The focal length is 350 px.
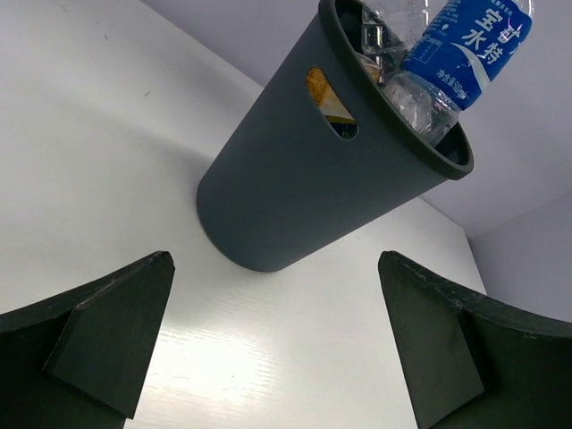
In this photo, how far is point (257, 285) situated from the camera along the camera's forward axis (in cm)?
40.5

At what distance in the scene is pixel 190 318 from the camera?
334 mm

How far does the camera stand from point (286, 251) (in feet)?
1.249

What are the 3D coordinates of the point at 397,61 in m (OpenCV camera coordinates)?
(0.093, -0.136, 0.298)

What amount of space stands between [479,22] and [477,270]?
0.761m

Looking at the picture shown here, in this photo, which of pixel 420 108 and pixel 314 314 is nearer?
pixel 420 108

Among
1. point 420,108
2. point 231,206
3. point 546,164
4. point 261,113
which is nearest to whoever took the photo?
point 420,108

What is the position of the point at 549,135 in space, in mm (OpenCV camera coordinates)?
(547, -177, 725)

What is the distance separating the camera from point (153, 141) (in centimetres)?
41.6

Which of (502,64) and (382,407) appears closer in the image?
(502,64)

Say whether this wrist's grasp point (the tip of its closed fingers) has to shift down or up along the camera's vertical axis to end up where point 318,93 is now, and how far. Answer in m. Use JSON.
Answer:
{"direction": "up", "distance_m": 0.113}

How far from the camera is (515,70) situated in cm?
62.3

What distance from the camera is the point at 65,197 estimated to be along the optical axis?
1.039ft

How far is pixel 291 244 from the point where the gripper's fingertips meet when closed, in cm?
21.9

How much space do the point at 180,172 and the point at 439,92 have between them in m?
0.291

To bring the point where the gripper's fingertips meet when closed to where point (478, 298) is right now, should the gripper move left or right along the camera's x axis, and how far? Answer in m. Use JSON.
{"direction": "right", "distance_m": 0.057}

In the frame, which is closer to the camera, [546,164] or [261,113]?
[261,113]

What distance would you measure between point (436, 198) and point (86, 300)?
90.2cm

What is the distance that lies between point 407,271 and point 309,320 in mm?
328

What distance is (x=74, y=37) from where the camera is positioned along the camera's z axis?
42.1cm

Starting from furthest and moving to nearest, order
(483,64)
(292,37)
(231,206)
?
(292,37)
(231,206)
(483,64)

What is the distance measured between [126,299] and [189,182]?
0.324 metres

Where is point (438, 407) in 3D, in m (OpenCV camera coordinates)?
(0.041, 0.051, 0.094)

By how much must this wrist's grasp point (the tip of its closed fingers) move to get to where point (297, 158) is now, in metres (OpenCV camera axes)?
(0.013, -0.067, 0.141)

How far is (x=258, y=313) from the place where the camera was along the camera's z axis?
1.270 feet

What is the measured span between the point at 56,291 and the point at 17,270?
0.104 ft

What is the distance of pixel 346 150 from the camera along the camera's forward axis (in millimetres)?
266
